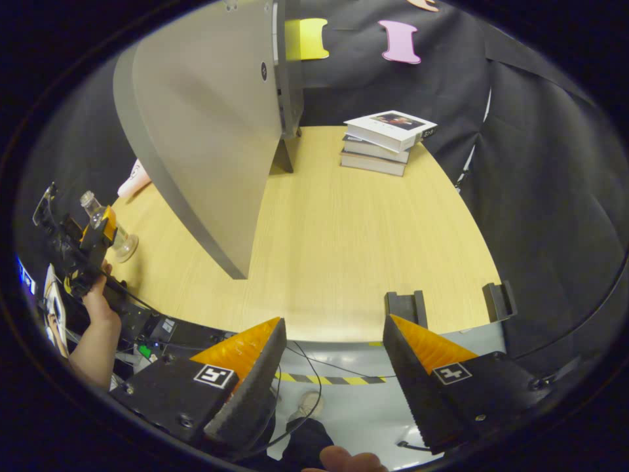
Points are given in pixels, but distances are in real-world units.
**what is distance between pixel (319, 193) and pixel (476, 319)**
390 millimetres

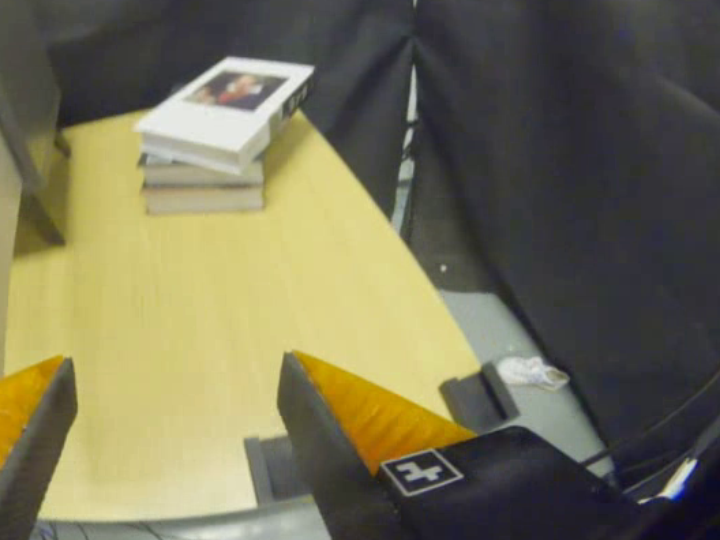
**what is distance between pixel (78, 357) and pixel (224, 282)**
174 millimetres

